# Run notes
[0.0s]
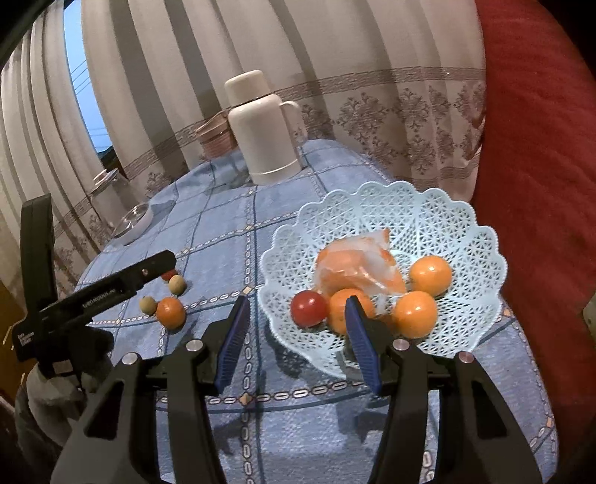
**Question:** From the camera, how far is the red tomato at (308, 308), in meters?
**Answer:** Looks like 0.170m.

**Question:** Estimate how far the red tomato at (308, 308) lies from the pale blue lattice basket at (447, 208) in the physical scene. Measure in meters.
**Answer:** Around 0.176m.

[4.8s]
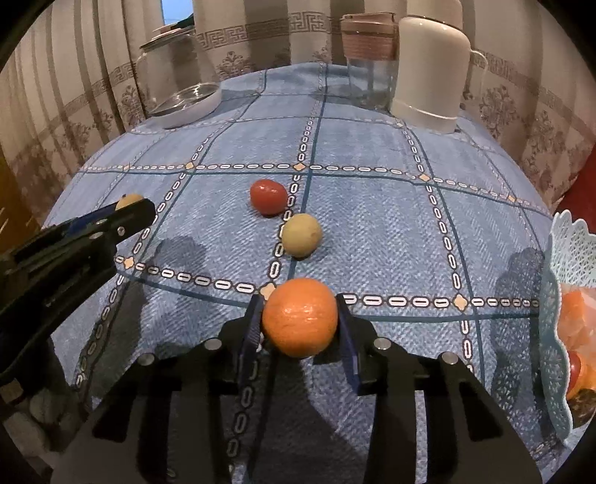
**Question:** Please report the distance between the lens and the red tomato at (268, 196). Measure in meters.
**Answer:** 0.164m or so.

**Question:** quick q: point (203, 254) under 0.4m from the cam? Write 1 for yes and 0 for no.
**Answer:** 1

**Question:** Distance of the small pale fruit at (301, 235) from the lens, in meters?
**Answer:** The camera is 0.139m from the small pale fruit at (301, 235).

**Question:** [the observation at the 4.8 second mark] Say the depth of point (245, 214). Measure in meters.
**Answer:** Estimated at 0.179m.

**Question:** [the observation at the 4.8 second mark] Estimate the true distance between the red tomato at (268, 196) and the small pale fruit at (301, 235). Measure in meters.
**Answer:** About 0.045m.

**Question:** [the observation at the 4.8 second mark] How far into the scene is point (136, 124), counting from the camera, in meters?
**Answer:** Close to 0.454m.

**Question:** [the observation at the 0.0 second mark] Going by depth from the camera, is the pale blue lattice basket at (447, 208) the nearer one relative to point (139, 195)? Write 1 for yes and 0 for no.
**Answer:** 1

